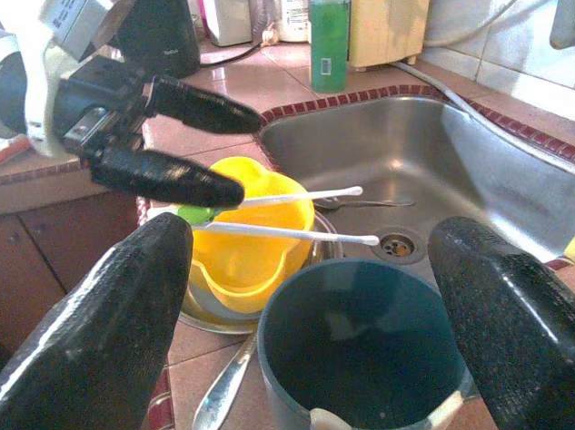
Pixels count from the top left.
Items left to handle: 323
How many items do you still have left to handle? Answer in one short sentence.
I have 323 items left to handle.
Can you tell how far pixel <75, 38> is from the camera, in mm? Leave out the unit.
182
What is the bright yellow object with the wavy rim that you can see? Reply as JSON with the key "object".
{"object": "bowl"}
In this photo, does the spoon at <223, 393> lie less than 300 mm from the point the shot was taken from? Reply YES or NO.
YES
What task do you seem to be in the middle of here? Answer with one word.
Dishwashing
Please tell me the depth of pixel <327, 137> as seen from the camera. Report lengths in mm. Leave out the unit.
620
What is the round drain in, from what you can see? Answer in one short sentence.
The round drain is in the bottom of the metal sink.
